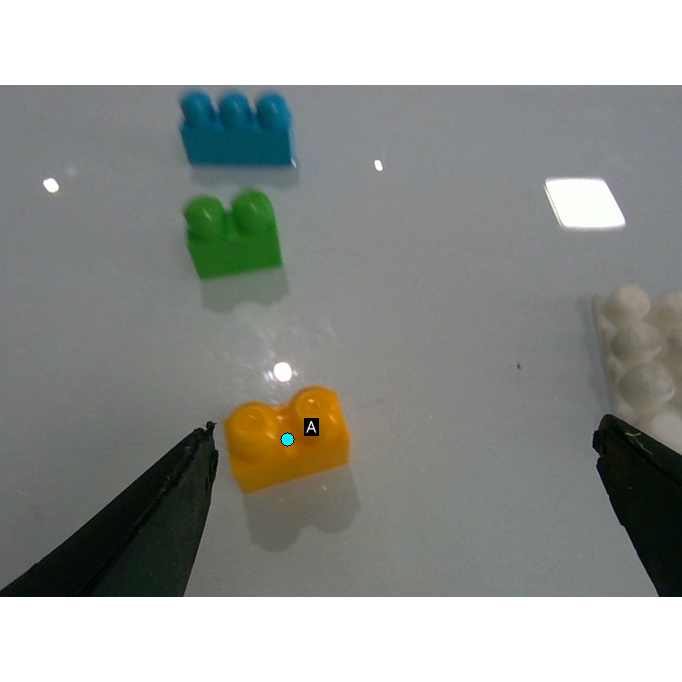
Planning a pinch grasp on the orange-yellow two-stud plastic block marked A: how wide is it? About 2.3 inches
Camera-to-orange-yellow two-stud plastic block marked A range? About 9.4 inches
